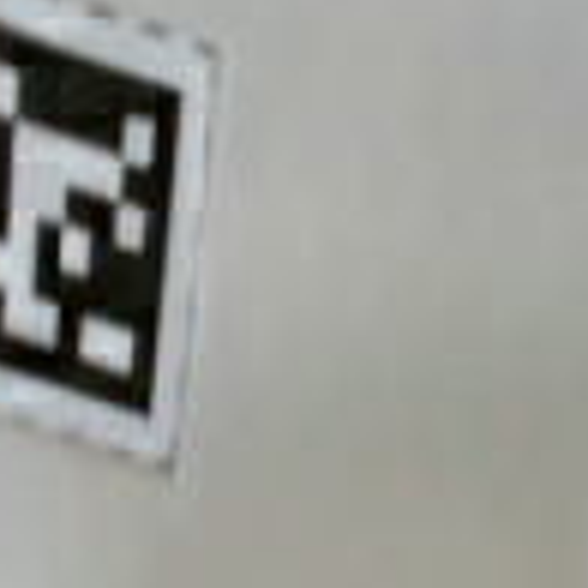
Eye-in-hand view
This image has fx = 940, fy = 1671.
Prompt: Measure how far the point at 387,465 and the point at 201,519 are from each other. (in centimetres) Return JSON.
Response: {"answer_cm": 2}

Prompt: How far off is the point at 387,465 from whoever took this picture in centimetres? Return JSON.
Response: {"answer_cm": 10}

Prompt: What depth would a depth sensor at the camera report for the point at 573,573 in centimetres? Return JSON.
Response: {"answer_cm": 10}

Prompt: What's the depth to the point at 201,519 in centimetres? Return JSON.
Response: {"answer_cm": 10}

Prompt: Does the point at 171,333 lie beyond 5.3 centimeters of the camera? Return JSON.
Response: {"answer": true}

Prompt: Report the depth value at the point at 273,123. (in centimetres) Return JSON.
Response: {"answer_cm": 9}

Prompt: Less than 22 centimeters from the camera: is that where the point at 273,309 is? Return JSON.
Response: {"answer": true}

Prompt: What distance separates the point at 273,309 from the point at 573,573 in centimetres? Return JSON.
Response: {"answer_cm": 4}

